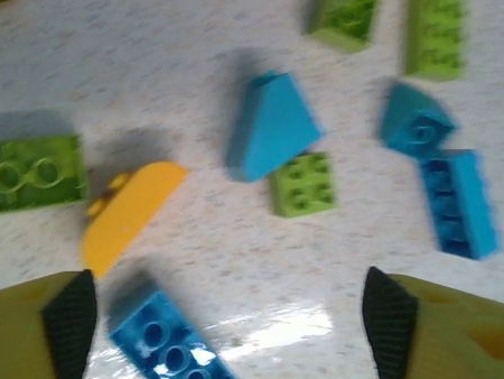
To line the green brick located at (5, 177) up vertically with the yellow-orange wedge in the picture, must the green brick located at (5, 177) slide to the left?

no

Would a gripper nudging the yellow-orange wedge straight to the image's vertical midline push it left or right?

right

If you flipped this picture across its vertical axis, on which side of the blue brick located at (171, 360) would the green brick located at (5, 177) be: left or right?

right

